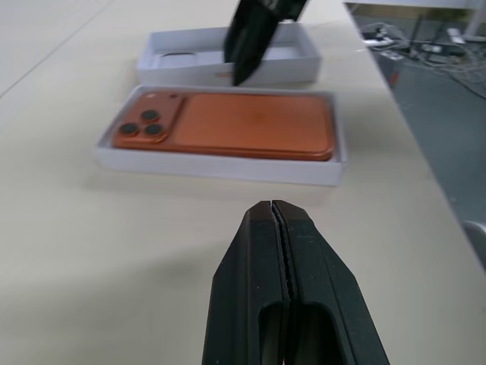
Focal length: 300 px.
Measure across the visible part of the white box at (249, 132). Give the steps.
True size ≈ 17.5 cm
Edges: (110, 124), (344, 139)
Size in pixels = √((344 - 110)² + (139 - 124)²) = 234 px
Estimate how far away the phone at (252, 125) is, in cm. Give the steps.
True size ≈ 15.6 cm
Edges: (121, 120), (332, 129)
Size in pixels = √((332 - 121)² + (129 - 120)²) = 211 px
Distance from the camera = focal length × true size / size in pixels = 300 × 15.6 / 211 = 22.2 cm
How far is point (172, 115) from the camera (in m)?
0.23
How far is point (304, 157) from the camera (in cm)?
19.8
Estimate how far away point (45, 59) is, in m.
0.36
